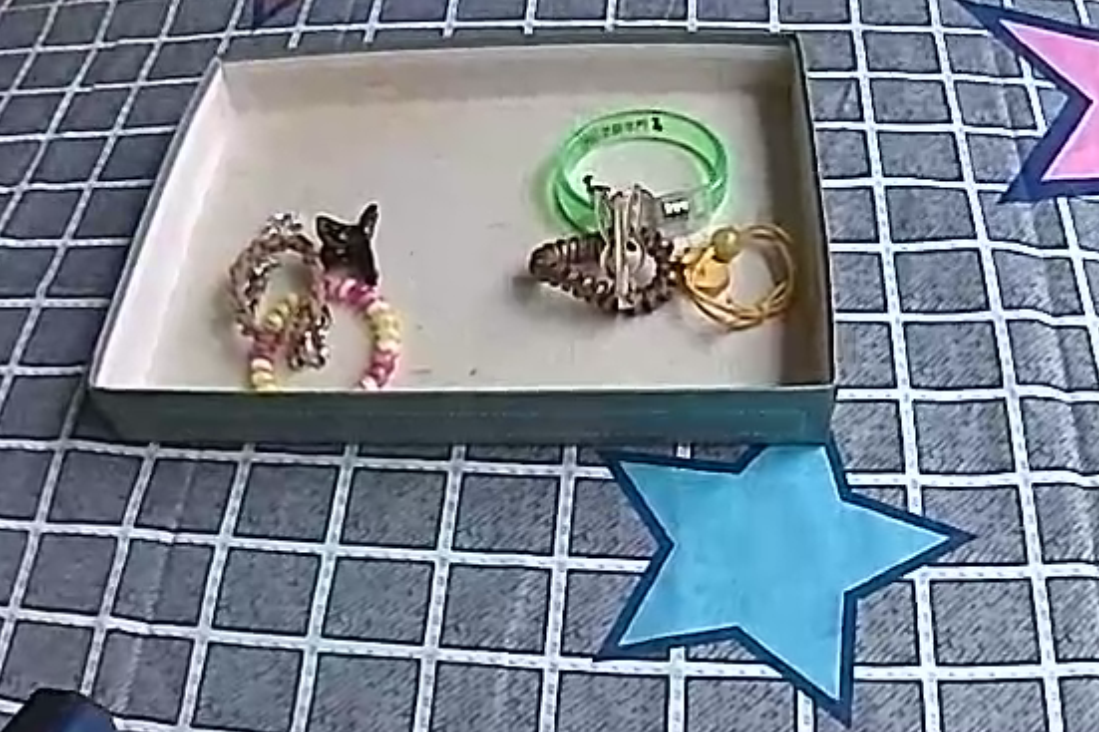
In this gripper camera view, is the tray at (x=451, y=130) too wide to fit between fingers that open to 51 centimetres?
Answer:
no
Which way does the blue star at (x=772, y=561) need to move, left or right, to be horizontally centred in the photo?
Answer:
left
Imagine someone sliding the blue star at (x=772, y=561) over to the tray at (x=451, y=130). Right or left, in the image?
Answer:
left
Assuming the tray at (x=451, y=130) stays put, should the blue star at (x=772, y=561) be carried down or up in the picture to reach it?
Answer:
up
